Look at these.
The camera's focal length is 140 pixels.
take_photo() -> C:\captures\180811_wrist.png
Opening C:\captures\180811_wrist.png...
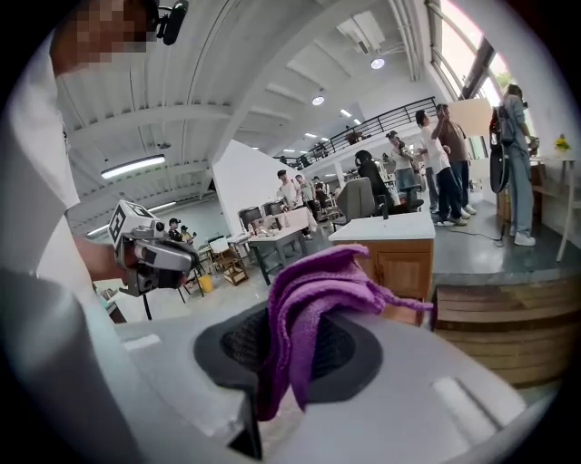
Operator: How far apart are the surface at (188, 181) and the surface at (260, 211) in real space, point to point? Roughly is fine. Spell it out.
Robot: Two hundred eighty-one centimetres.
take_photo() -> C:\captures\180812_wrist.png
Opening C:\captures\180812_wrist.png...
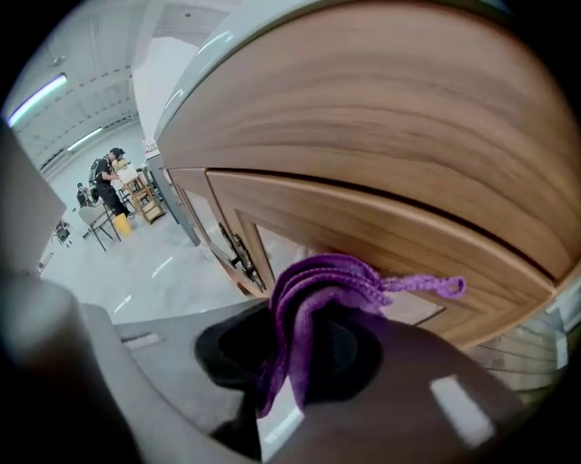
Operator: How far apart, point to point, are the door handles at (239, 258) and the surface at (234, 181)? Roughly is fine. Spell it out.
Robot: Fifteen centimetres.
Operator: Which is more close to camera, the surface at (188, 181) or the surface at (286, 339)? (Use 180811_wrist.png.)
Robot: The surface at (286, 339).
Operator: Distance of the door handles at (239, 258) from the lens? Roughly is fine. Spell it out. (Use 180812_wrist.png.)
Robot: Twenty-three centimetres.
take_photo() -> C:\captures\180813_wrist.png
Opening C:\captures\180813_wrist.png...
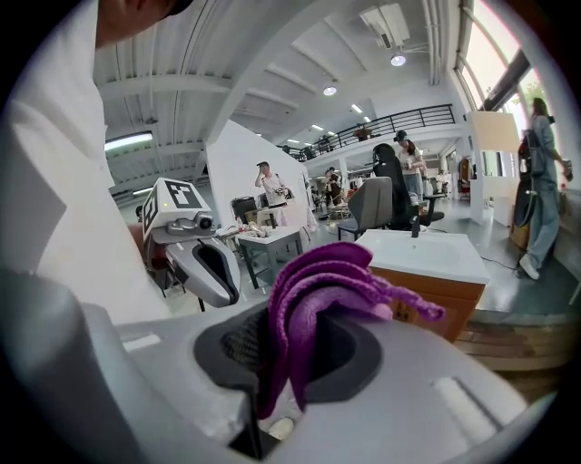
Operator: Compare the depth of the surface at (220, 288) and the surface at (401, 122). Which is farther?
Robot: The surface at (401, 122).
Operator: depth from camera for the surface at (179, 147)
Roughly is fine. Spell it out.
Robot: Two hundred thirty-six centimetres.
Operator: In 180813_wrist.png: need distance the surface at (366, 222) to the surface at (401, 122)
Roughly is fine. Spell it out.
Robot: Six hundred fourteen centimetres.
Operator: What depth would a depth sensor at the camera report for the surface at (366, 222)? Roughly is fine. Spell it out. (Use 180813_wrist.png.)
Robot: One hundred seven centimetres.
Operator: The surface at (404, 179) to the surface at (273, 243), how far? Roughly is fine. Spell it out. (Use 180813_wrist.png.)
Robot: One hundred thirty-seven centimetres.
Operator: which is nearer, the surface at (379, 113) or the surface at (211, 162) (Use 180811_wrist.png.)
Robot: The surface at (211, 162).
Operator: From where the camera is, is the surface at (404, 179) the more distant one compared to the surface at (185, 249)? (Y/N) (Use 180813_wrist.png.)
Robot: Y.
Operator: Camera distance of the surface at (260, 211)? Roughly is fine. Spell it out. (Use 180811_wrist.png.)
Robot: Four hundred nineteen centimetres.
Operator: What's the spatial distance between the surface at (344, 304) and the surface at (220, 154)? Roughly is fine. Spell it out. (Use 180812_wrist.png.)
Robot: Fifteen centimetres.
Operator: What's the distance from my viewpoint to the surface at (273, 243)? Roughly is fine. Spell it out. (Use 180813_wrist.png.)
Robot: One hundred nineteen centimetres.
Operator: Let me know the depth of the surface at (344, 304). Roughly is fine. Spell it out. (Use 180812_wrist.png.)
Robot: Eight centimetres.
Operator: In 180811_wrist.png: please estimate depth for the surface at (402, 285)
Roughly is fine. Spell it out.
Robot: Sixty-seven centimetres.
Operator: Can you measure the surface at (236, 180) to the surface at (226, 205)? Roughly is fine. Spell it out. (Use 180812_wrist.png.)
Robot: Five centimetres.
